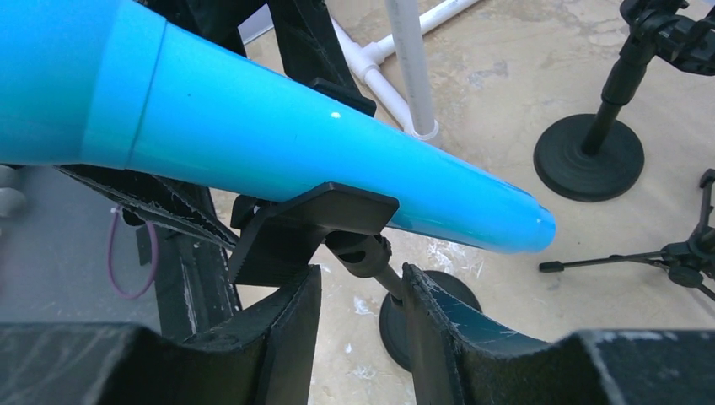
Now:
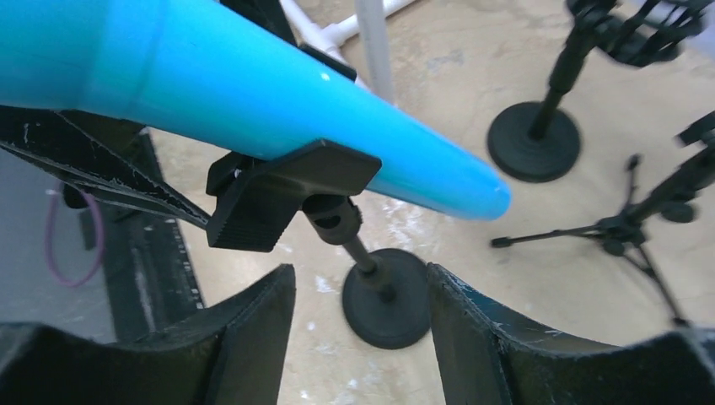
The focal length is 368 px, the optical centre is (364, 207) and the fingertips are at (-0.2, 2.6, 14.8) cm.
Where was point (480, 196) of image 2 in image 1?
[519, 229]
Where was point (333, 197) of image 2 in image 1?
[354, 234]
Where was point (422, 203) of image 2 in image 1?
[453, 239]
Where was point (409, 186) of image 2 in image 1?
[436, 222]
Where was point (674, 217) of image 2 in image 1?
out of view
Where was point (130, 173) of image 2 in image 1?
[169, 196]
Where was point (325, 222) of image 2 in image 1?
[350, 256]
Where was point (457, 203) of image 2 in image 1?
[493, 238]
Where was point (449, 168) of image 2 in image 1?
[484, 204]
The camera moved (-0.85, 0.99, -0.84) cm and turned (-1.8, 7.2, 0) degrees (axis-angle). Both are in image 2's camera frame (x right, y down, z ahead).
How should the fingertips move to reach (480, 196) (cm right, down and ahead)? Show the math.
Match in image 1: (519, 229)
Lens distortion: small
Corrected for the turn = (519, 229) rotated by (1.8, -7.2, 0) degrees = (467, 217)
Disparity in y = 217 - 196 = 21 px
Pixels from centre = 217 - 207 = 10 px
Depth = (focal length * move down - pixels from centre * move ahead) / disparity = (368 * 0.99 - 10 * (-0.84)) / 21 = (364.32 - (-8.4)) / 21 = 372.72 / 21 = 17.7 cm
Right of the camera = (x - centre x) * depth / focal length = (480 - 364) * 17.7 / 368 = 5.6 cm
Down from the camera = (y - centre y) * depth / focal length = (196 - 207) * 17.7 / 368 = -0.5 cm
From the fingertips = (right, down, depth) - fingertips = (5.6, -0.5, 17.7) - (-0.2, 2.6, 14.8) = (5.8, -3.1, 2.9) cm
Between the fingers? no
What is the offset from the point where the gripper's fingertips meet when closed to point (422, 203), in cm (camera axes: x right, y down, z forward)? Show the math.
Match in image 1: (453, 239)
Lens distortion: small
Corrected for the turn = (453, 239) rotated by (1.8, -7.2, 0) degrees = (405, 227)
Disparity in y = 227 - 203 = 24 px
Pixels from centre = 227 - 207 = 20 px
Depth = (focal length * move down - pixels from centre * move ahead) / disparity = (368 * 0.99 - 20 * (-0.84)) / 24 = (364.32 - (-16.8)) / 24 = 381.12 / 24 = 15.9 cm
Right of the camera = (x - centre x) * depth / focal length = (422 - 364) * 15.9 / 368 = 2.5 cm
Down from the camera = (y - centre y) * depth / focal length = (203 - 207) * 15.9 / 368 = -0.2 cm
From the fingertips = (right, down, depth) - fingertips = (2.5, -0.2, 15.9) - (-0.2, 2.6, 14.8) = (2.7, -2.8, 1.1) cm
Between the fingers? no
